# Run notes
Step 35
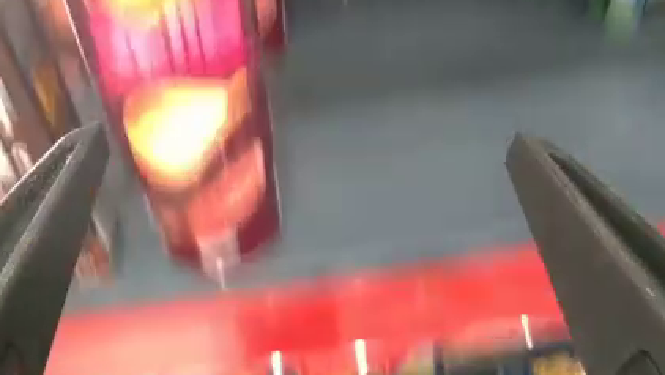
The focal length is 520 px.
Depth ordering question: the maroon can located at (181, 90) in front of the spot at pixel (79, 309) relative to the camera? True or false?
True.
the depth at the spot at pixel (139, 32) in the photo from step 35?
7.0in.
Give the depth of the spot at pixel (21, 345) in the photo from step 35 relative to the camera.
2.9in.
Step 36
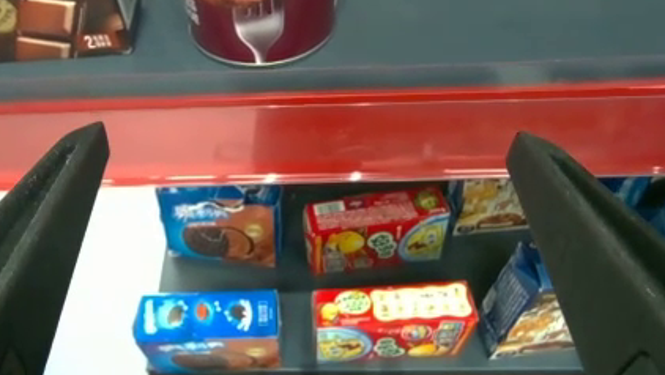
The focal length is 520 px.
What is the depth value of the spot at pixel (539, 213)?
4.6in.
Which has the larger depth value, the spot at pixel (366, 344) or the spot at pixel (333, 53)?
The spot at pixel (366, 344).
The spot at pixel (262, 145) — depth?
8.4in.
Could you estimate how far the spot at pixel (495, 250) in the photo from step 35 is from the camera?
10.3in.
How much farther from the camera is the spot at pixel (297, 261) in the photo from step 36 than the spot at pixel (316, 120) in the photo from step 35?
10.7in.
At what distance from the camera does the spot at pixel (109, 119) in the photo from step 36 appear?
7.9in.
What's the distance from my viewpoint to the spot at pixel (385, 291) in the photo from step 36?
20.1in.
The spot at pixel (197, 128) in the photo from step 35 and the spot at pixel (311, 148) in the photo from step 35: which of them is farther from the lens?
The spot at pixel (311, 148) in the photo from step 35.
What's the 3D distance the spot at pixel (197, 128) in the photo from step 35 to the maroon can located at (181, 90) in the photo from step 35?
0.7in.
